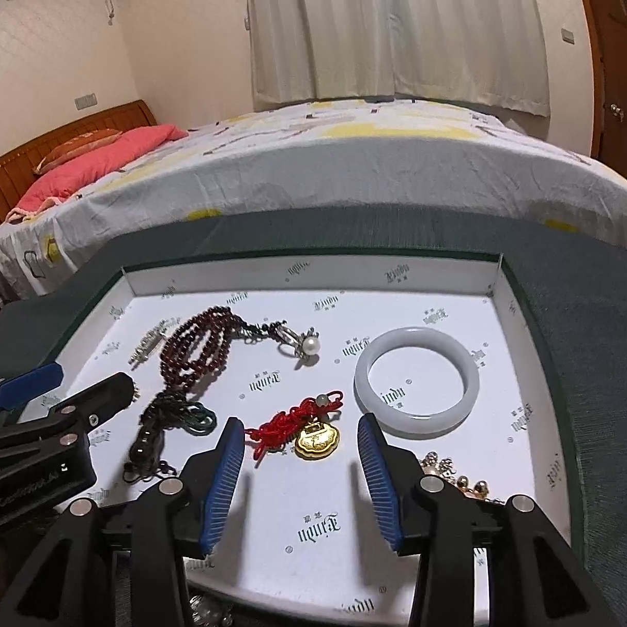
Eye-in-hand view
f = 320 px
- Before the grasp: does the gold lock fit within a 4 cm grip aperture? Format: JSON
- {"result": true}
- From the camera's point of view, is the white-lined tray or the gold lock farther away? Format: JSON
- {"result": "gold lock"}
